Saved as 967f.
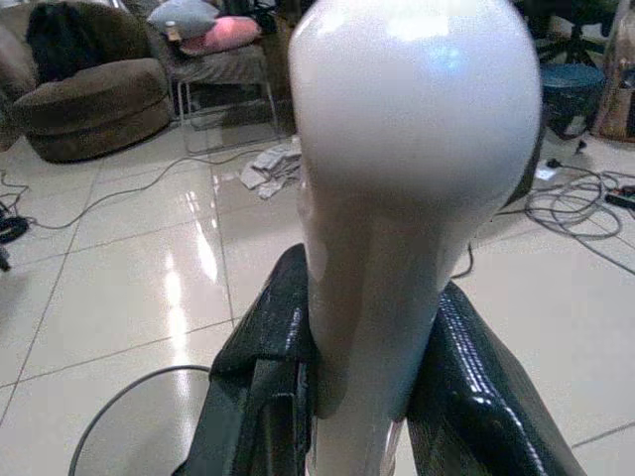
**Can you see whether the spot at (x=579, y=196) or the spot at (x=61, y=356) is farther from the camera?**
The more distant is the spot at (x=579, y=196).

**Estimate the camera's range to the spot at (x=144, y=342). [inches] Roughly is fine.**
Roughly 38 inches from the viewpoint.

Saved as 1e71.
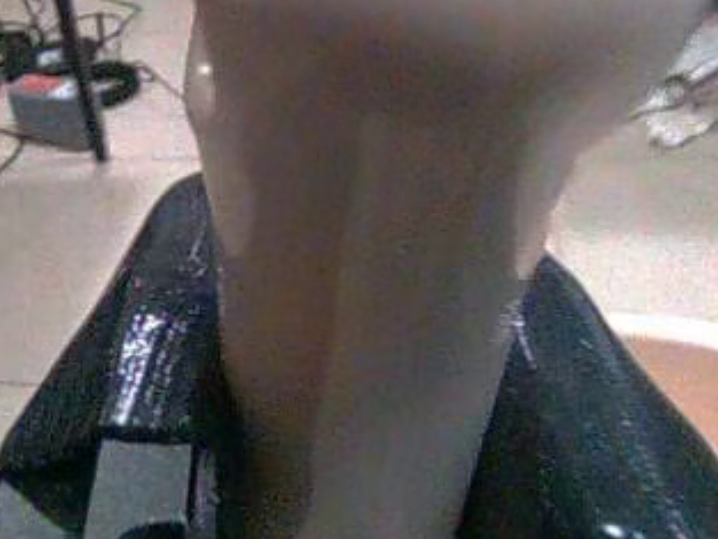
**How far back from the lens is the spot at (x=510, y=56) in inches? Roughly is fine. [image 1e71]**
It's roughly 2 inches from the lens.

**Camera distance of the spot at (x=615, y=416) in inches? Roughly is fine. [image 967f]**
I'd estimate 28 inches.

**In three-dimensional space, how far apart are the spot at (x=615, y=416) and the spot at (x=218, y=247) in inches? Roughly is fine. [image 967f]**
Somewhere around 40 inches.

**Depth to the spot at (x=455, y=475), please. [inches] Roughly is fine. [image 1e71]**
Roughly 3 inches.

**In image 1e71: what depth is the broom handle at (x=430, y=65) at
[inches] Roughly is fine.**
2 inches or so.

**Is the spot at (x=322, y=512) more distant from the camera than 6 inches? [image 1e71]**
no

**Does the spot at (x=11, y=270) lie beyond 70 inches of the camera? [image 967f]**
no

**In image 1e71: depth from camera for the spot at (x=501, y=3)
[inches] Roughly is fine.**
About 2 inches from the camera.

